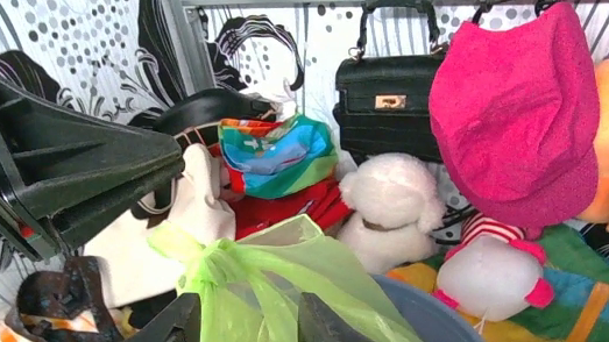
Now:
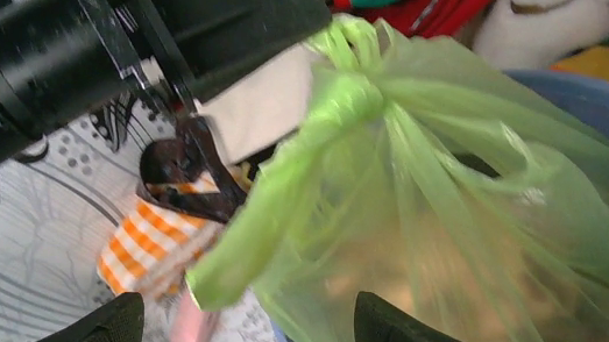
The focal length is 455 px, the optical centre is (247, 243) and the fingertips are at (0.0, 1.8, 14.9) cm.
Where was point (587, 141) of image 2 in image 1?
[419, 340]
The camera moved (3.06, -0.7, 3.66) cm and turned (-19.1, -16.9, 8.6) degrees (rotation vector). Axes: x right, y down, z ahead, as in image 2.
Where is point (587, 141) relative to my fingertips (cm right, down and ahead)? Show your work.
Same point in image 1: (419, 340)
Lens distortion: too large to triangulate
Estimated depth ≈ 23.1 cm
Right of the camera ≈ 17.6 cm
Down from the camera ≈ -5.3 cm
Offset = (right, down, depth) - fingertips = (17.6, -5.3, 23.1) - (0.0, 1.8, 14.9) = (17.6, -7.1, 8.2) cm
Between the fingers? no
